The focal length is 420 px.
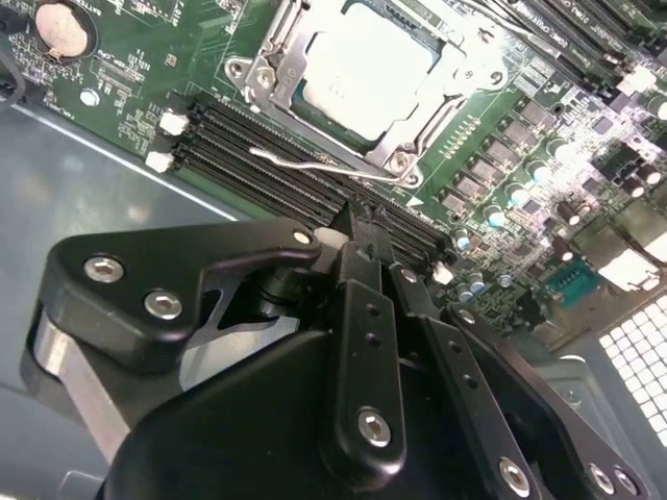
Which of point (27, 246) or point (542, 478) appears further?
point (27, 246)

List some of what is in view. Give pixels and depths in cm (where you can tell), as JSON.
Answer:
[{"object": "thin wire locking lever", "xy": [318, 167]}, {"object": "cpu cover", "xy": [273, 65], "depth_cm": 16.8}]

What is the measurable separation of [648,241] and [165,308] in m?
0.204

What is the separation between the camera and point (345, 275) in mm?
106

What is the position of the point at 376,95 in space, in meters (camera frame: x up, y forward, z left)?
(0.063, 0.171, -0.019)

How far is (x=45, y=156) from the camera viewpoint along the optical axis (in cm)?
19.0

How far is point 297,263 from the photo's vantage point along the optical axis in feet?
0.348

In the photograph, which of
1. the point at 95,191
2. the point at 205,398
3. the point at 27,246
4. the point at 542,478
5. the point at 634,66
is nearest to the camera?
the point at 205,398

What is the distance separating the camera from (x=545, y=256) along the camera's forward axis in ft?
0.727

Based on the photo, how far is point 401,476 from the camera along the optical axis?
0.064 meters

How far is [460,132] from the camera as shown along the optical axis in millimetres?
185

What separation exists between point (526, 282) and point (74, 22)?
0.816 feet

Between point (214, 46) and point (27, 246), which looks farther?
point (27, 246)

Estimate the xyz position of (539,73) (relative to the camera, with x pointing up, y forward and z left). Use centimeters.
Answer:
(7.2, 16.9, -8.6)

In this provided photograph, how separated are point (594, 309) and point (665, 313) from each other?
0.032 m

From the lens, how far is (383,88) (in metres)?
0.169

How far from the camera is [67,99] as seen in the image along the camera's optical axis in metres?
0.186

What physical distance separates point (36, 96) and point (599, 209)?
27.2 centimetres
